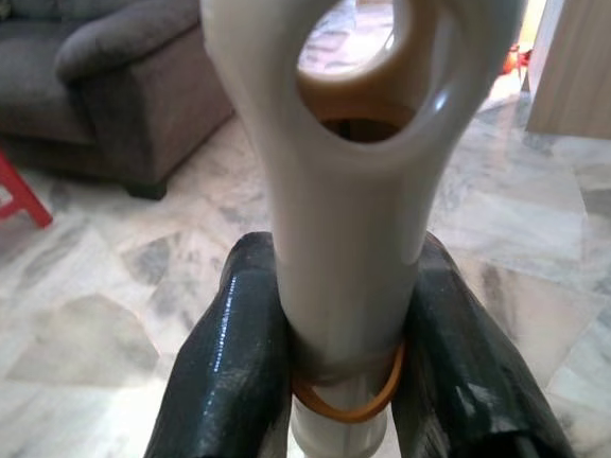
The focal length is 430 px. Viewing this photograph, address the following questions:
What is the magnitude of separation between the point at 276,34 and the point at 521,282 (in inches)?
44.19

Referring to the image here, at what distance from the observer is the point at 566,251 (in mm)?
1105

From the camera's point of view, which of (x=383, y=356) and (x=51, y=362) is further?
(x=51, y=362)

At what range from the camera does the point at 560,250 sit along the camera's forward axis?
111.0 centimetres

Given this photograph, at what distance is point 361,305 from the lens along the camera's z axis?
6.2 cm

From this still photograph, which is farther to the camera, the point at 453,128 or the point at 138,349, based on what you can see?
the point at 138,349

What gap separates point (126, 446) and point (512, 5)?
953 millimetres

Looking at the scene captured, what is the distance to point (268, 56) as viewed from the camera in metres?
0.061

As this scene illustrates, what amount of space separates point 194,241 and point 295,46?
121.9cm

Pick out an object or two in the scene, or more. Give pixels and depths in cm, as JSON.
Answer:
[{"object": "broom handle", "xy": [352, 183], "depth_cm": 7.2}]

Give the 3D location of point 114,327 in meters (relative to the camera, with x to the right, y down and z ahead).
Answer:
(-0.457, 0.234, 1.025)

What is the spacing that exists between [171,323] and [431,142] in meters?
1.032

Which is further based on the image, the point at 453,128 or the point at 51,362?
the point at 51,362

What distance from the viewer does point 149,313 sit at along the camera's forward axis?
1049 mm

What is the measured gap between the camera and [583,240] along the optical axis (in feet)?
3.723

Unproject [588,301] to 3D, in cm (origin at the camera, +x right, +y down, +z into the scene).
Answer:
(64.4, 16.5, 98.4)

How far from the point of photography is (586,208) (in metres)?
1.233

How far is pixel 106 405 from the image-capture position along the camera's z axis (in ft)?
2.882
